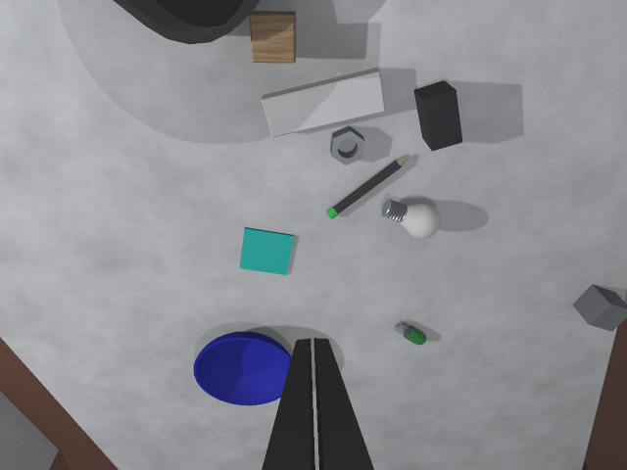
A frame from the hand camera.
- fingers to the block at (439, 115) forward along the gripper's pointing direction (centimeters): 22
- the pencil left or right of hand: right
- gripper advance to level with the bulb (centimeters): 22
- L/R offset from the jaws to the tile at (265, 251) (centimeters): left 4
